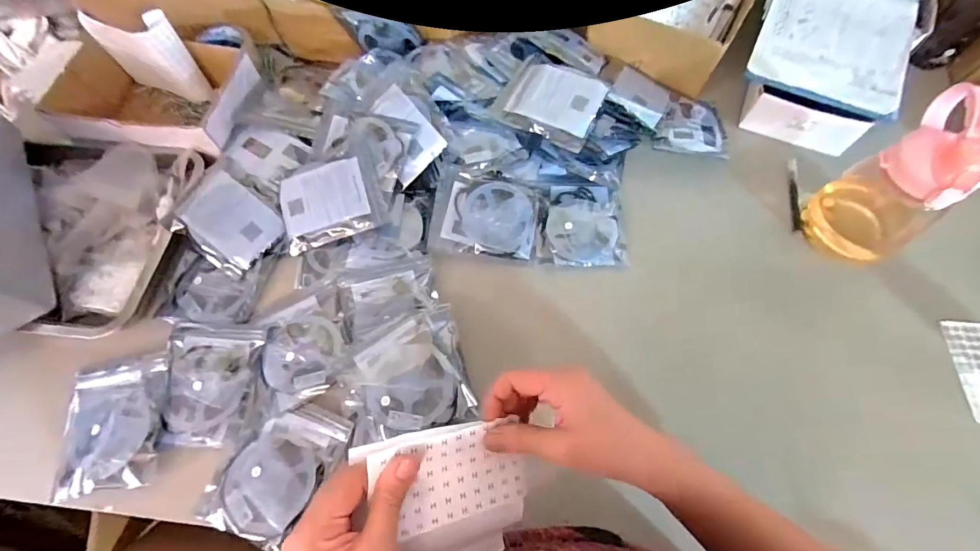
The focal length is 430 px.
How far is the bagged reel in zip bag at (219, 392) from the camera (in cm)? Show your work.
Endpoints: (211, 325), (211, 447)
Actual size ≈ 14.9 cm
Size in pixels = 447 - 325 = 122 px
Distance = focal length × actual size / size in pixels = 430 × 14.9 / 122 = 52.5 cm
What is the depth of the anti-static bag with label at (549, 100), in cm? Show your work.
Endpoints: (508, 82), (594, 120)
Actual size ≈ 13.5 cm
Size in pixels = √((594 - 508)² + (120 - 82)²) = 94 px
Distance = focal length × actual size / size in pixels = 430 × 13.5 / 94 = 61.8 cm
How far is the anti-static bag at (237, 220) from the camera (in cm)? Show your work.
Endpoints: (192, 191), (265, 253)
Actual size ≈ 13.1 cm
Size in pixels = √((265 - 192)² + (253 - 191)²) = 96 px
Distance = focal length × actual size / size in pixels = 430 × 13.1 / 96 = 58.7 cm
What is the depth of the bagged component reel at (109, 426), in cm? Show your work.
Endpoints: (166, 352), (54, 501)
Actual size ≈ 21.8 cm
Size in pixels = √((166 - 54)² + (501 - 352)²) = 186 px
Distance = focal length × actual size / size in pixels = 430 × 21.8 / 186 = 50.4 cm
